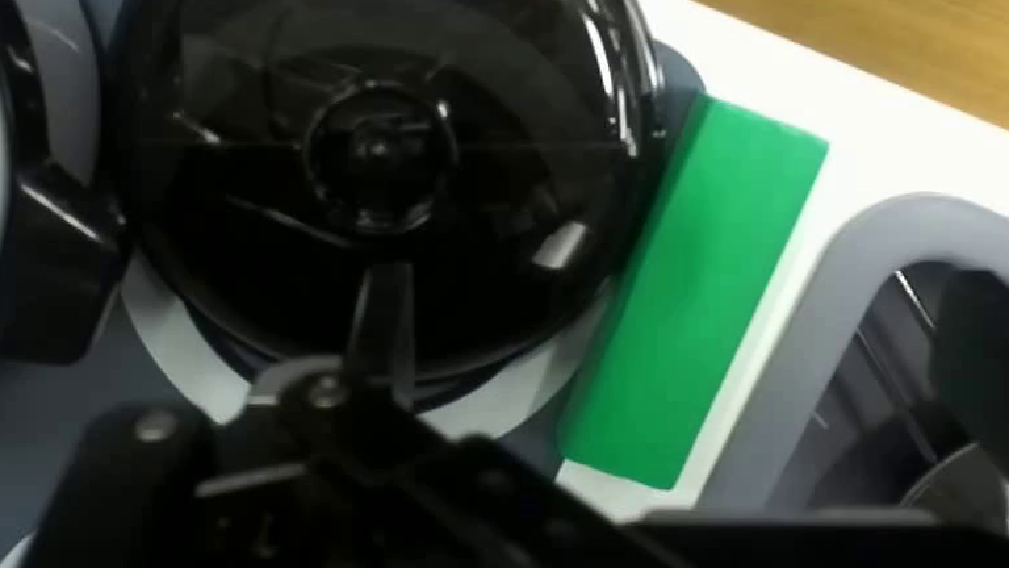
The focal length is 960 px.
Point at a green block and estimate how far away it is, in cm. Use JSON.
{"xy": [695, 292], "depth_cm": 21.5}
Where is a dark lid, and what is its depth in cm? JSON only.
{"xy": [385, 103], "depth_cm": 20.3}
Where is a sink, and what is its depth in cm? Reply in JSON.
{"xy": [846, 287], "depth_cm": 22.9}
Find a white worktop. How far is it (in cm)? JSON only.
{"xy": [972, 163], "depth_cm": 22.4}
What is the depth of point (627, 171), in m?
0.21
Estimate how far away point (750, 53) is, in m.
0.22
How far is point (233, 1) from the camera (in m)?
0.20
